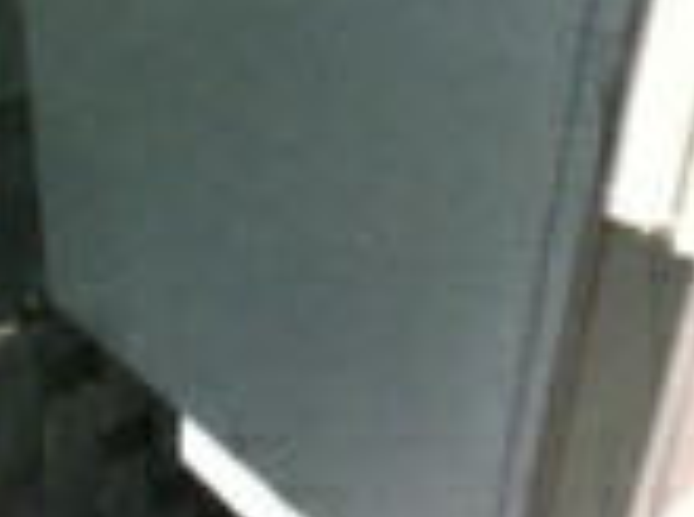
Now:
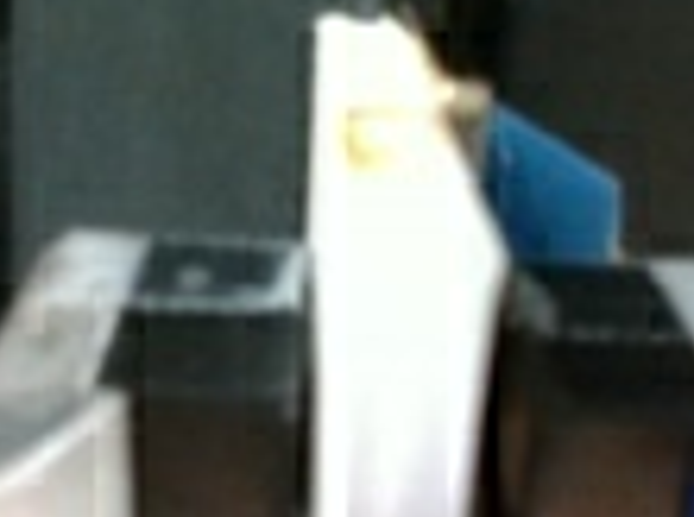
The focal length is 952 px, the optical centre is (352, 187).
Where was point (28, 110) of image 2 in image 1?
[48, 96]
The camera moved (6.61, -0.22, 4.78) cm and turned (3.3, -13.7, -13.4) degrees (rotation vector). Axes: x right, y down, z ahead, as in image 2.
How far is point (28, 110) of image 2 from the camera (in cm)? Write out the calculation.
In image 1: (48, 96)
Lens distortion: small
With the camera's turn undone = (48, 96) rotated by (-3.3, 13.7, 13.4) degrees = (306, 115)
Parallax in x = 306 − 28 = 278 px
Pixels from centre = 306 − 352 = -46 px
Depth = (focal length × move right − pixels from centre × move ahead) ÷ parallax = (952 × 6.61 − (-46) × 4.78) ÷ 278 = (6292.72 − (-219.88)) ÷ 278 = 6512.6 ÷ 278 = 23.4 cm
